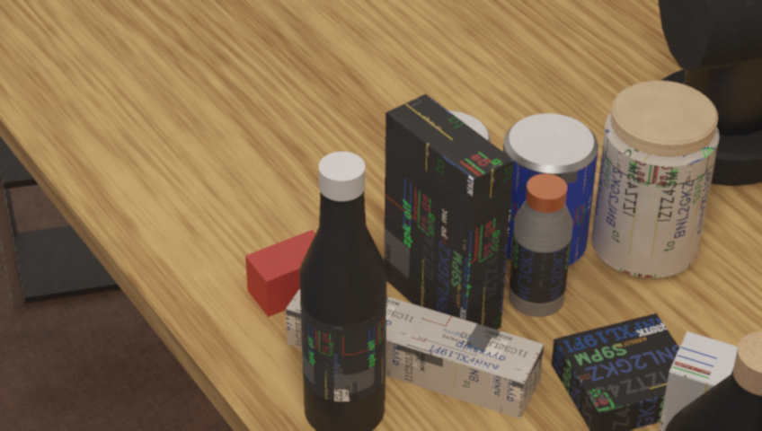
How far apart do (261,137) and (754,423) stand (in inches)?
28.06

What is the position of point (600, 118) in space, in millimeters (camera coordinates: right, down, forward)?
(199, -88, 1479)

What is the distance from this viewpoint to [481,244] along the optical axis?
1195mm

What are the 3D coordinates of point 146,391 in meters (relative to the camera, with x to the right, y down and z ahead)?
(-0.341, 0.256, 2.380)

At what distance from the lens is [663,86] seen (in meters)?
1.278

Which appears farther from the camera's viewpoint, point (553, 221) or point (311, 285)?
point (553, 221)

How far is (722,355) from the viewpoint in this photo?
1015 mm

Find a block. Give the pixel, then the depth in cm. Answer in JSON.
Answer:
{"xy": [277, 272], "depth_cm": 126.4}

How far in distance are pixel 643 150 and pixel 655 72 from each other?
31.5cm

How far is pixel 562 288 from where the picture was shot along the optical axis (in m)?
1.277

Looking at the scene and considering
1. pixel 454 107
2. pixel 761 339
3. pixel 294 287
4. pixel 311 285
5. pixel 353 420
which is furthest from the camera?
pixel 454 107

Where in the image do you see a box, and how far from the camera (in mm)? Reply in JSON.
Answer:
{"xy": [452, 356], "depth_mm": 1196}

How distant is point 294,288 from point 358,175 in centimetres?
24.8

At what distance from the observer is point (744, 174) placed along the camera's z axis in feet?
4.576

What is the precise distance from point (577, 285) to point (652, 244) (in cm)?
7.0

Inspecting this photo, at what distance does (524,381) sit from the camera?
117.8 cm

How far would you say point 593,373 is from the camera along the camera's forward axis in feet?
3.927

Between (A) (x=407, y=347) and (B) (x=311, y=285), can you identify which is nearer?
(B) (x=311, y=285)

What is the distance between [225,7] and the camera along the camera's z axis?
1.610 m
